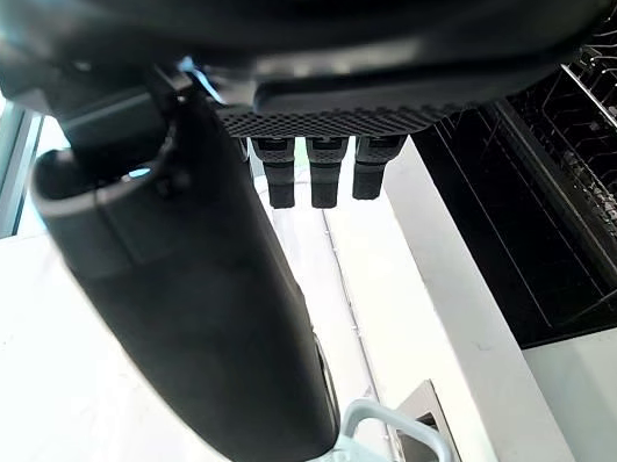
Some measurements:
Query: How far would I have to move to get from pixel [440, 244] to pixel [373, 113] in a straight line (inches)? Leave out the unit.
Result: 7.5
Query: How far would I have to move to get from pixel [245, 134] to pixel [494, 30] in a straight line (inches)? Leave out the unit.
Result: 2.4
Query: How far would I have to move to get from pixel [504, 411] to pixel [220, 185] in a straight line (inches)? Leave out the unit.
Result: 8.4
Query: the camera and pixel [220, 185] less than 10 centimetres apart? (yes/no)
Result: yes
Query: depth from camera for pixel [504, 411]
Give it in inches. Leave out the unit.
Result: 7.6
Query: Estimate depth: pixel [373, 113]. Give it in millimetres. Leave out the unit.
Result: 76
